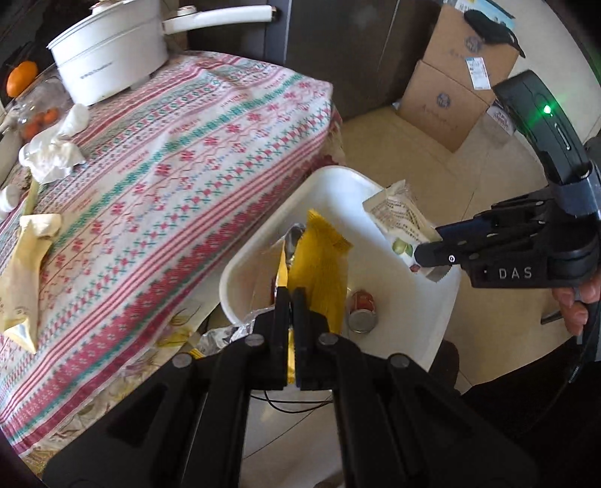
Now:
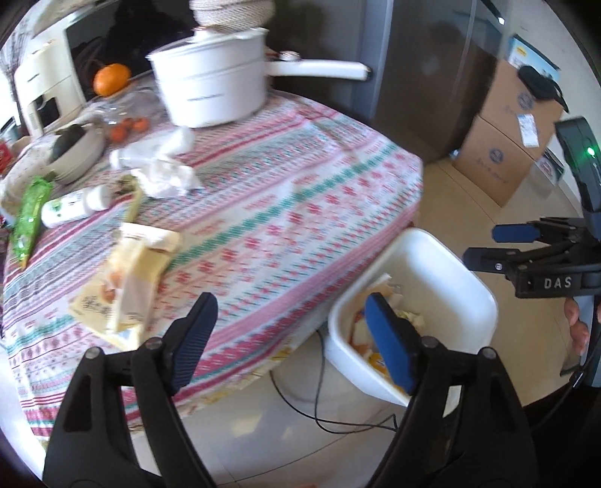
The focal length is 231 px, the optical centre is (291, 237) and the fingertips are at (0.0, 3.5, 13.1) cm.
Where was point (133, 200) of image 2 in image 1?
[29, 191]
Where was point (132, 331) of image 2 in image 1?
[26, 327]
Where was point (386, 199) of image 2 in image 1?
[280, 130]
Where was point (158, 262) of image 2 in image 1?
[42, 249]
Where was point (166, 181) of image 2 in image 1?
[50, 163]
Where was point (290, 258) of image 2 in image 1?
[151, 218]
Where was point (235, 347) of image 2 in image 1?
[103, 335]
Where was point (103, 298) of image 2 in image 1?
[5, 299]
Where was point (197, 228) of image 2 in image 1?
[76, 204]
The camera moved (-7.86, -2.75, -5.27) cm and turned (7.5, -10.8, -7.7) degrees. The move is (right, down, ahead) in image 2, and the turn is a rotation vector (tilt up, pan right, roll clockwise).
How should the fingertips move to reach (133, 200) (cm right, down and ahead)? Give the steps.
Same point in image 1: (29, 191)
Lens distortion: too large to triangulate
Depth ≈ 26.4 cm
Right of the camera ≈ -21.9 cm
Down from the camera ≈ -5.1 cm
Offset = (right, down, depth) - fingertips = (-21.9, -5.1, 26.4) - (0.0, 3.5, 13.1) = (-21.9, -8.6, 13.3) cm
Would the fingertips close on that exact spot? no
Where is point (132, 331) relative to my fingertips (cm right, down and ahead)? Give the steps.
Same point in image 1: (26, 327)
Lens distortion: too large to triangulate
Depth ≈ 17.1 cm
Right of the camera ≈ -15.3 cm
Down from the camera ≈ 9.2 cm
Offset = (right, down, depth) - fingertips = (-15.3, 9.2, 17.1) - (0.0, 3.5, 13.1) = (-15.3, 5.7, 4.0) cm
Would the fingertips close on that exact spot? no
